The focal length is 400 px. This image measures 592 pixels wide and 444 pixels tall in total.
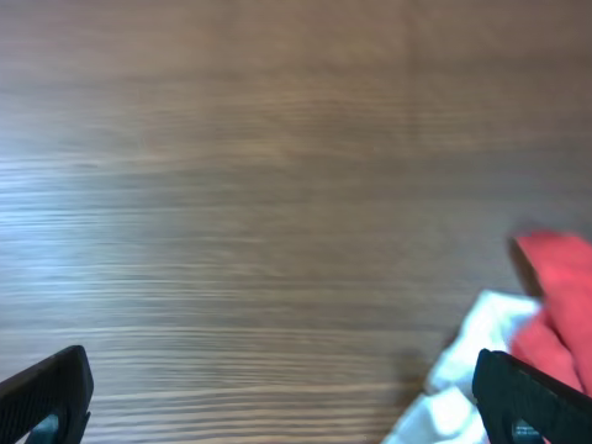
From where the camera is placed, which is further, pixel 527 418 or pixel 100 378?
pixel 100 378

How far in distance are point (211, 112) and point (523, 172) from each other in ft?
0.563

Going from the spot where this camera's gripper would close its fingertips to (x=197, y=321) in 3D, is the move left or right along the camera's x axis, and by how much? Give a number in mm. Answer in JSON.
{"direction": "left", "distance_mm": 50}

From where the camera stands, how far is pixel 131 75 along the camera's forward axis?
0.224 metres

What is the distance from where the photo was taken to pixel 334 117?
21.9cm

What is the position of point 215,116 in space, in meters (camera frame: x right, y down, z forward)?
(-0.045, -0.058, 0.220)

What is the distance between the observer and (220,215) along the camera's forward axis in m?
0.215

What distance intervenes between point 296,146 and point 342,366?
11.8 centimetres

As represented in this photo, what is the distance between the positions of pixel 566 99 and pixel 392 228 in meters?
0.119

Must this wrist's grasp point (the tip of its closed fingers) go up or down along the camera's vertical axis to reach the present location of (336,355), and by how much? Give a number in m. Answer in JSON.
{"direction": "down", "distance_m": 0.034}

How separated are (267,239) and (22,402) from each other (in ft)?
0.488

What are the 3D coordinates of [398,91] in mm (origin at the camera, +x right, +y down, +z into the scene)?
(57, -71, 220)

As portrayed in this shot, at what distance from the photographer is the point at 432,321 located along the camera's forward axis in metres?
0.207

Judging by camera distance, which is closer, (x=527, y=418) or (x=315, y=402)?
(x=527, y=418)

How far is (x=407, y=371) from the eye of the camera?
20.5 centimetres

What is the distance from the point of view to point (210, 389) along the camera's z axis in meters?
0.205

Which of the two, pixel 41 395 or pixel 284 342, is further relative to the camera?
pixel 284 342

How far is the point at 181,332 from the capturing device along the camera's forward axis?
20.9 centimetres

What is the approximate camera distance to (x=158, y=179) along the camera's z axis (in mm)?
217

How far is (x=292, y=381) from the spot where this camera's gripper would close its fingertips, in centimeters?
12.0

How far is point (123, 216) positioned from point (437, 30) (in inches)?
7.93

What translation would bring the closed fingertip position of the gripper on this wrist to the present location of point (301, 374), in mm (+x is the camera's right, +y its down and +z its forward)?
(4, 44, 111)

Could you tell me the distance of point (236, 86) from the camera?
0.728 ft

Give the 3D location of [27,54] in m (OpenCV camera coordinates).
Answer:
(-0.155, -0.096, 0.226)

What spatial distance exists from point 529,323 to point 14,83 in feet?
1.013
